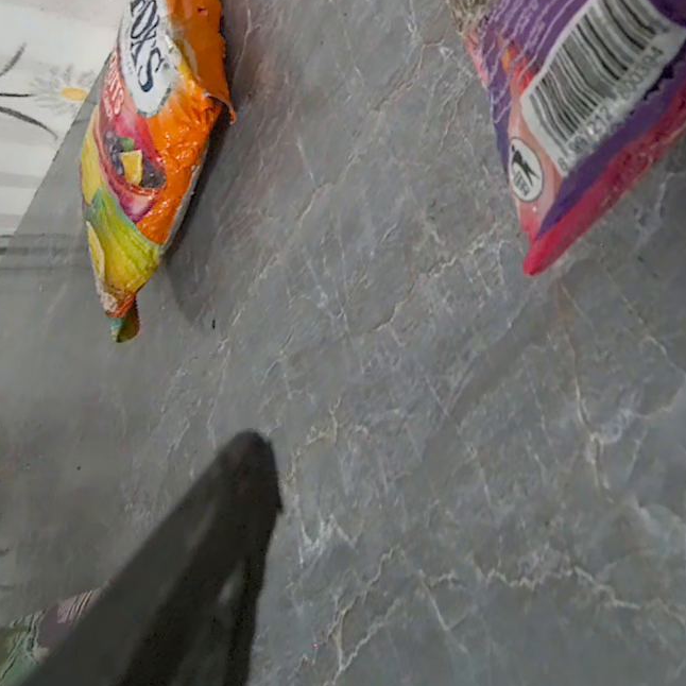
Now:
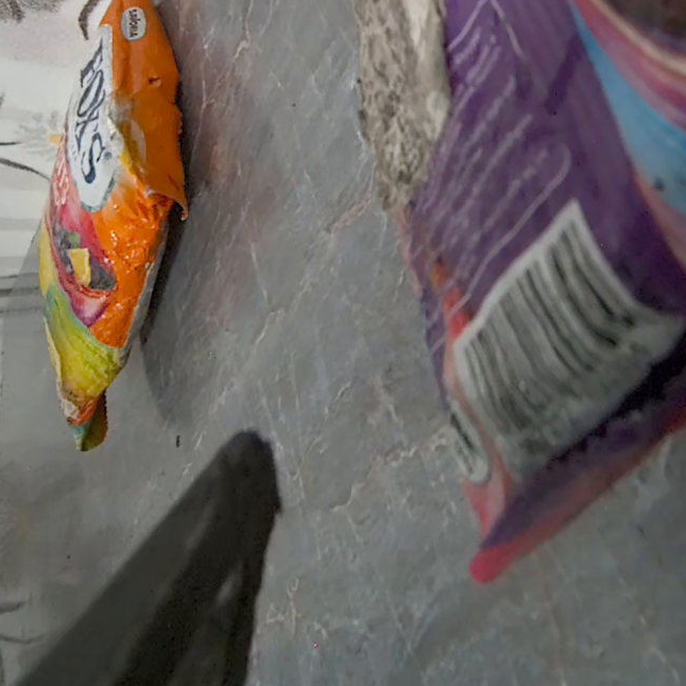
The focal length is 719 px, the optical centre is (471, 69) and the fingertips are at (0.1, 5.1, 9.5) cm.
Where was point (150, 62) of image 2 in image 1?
out of view
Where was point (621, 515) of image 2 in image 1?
[626, 252]
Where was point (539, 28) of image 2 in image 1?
out of view
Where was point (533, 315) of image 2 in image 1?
[587, 44]
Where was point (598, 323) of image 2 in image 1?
[632, 33]
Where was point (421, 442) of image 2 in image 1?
[461, 251]
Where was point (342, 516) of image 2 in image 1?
[385, 332]
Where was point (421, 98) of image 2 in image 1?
out of view
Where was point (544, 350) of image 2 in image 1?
[593, 66]
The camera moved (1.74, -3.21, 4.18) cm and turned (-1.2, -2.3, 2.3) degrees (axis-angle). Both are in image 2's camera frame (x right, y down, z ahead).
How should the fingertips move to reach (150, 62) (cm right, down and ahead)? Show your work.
Same point in image 1: out of view, so can't triangulate
Depth by eye ≈ 29.8 cm
Right of the camera = (x − centre x) × depth ÷ focal length = (150 − 471) × 29.8 ÷ 719 = -13.3 cm
Down from the camera = (y − centre y) × depth ÷ focal length = (62 − 69) × 29.8 ÷ 719 = -0.3 cm
Offset = (right, down, depth) − fingertips = (-13.3, -0.3, 29.8) − (0.1, 5.1, 9.5) = (-13.4, -5.4, 20.3) cm
Between the fingers? no
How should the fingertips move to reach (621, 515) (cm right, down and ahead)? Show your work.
Same point in image 1: (626, 252)
Lens distortion: small
Without the rotation = (626, 252) rotated by (1.2, 2.3, -2.3) degrees = (663, 231)
Disparity in y = 231 − 515 = -284 px
Pixels from centre = 231 − 69 = 162 px
Depth = (focal length × move down − pixels from centre × move ahead) ÷ disparity = (719 × (-3.21) − 162 × 4.18) ÷ (-284) = (-2307.99 − 677.16) ÷ (-284) = -2985.15 ÷ (-284) = 10.5 cm
Right of the camera ≈ 2.2 cm
Down from the camera ≈ 6.1 cm
Offset = (right, down, depth) − fingertips = (2.2, 6.1, 10.5) − (0.1, 5.1, 9.5) = (2.1, 1.0, 1.0) cm
Between the fingers? maybe
